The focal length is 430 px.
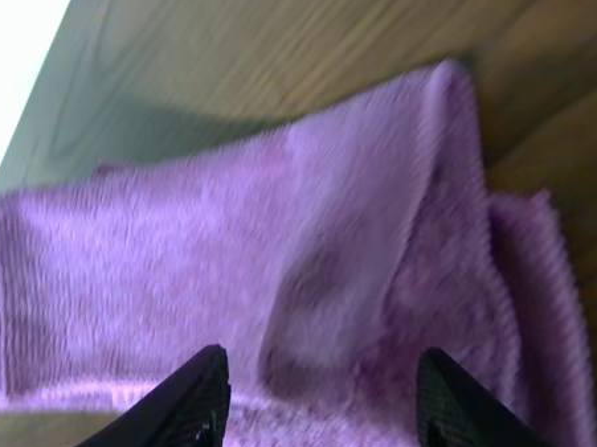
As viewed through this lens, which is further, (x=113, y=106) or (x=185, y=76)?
(x=113, y=106)

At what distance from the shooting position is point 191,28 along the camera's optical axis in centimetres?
21.7

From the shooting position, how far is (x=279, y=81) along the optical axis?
0.166m

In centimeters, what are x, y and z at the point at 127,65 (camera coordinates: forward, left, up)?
(26.6, 10.4, 9.6)

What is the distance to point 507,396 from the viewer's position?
0.097 meters

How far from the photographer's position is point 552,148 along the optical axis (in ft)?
0.318

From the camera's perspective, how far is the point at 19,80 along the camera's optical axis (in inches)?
16.19

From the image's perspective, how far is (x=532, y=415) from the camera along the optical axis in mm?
95

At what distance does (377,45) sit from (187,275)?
0.352 ft

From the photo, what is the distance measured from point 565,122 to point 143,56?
0.750 feet

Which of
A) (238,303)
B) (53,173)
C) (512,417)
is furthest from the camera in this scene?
(53,173)

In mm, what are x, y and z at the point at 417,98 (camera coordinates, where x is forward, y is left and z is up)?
(119, -34, 35)

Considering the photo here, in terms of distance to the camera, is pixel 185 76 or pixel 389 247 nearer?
pixel 389 247

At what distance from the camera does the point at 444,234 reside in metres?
0.112

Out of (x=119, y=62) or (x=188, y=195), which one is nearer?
(x=188, y=195)

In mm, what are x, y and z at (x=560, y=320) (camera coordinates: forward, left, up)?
(92, -59, -22)

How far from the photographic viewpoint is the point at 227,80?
191mm

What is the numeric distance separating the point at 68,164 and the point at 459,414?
0.330m

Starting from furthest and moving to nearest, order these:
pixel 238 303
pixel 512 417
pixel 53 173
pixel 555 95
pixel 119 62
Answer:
pixel 53 173 > pixel 119 62 > pixel 238 303 > pixel 555 95 > pixel 512 417

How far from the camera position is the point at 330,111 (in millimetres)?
145

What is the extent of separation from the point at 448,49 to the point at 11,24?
15.82 inches

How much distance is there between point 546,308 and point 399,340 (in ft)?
0.128

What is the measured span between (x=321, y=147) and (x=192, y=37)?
0.114 meters
